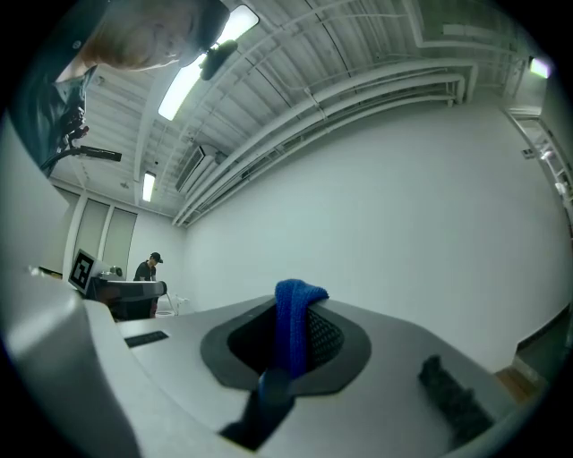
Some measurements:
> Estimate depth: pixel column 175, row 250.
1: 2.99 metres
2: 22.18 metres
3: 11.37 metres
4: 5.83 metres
1
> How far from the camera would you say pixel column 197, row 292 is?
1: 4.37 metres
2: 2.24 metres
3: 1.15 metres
2
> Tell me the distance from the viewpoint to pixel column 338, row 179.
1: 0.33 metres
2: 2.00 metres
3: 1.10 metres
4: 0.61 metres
3
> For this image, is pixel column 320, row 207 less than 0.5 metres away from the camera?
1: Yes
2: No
2
